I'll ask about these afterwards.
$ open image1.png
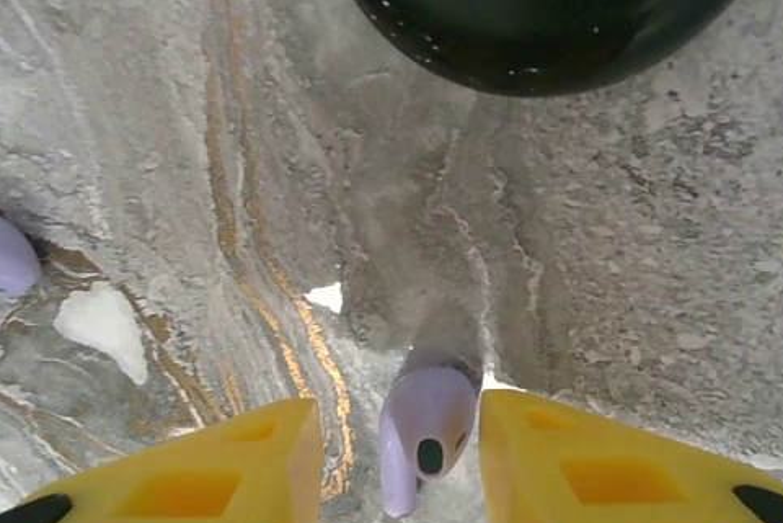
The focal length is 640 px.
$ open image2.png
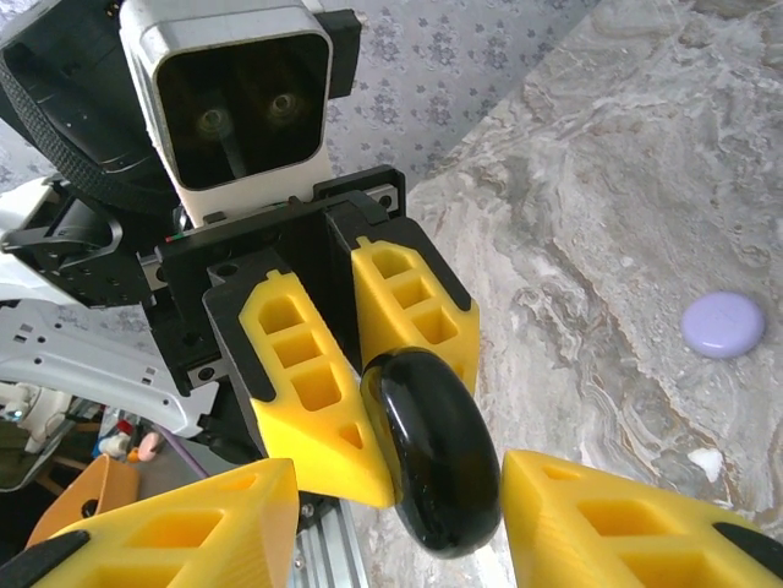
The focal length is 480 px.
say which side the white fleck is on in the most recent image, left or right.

right

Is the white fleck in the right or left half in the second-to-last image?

left

